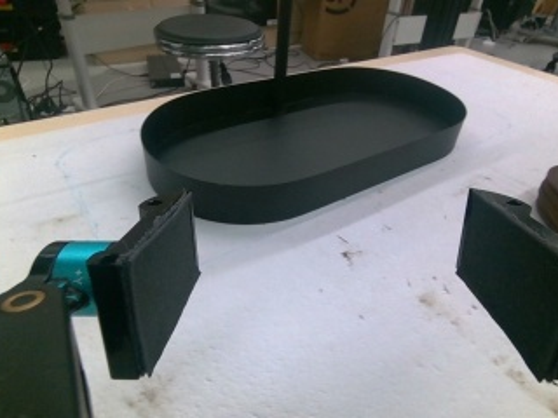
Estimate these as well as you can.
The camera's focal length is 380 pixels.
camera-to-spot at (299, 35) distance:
273.6 cm
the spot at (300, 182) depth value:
23.7 cm
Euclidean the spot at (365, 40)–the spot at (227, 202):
269.6 cm
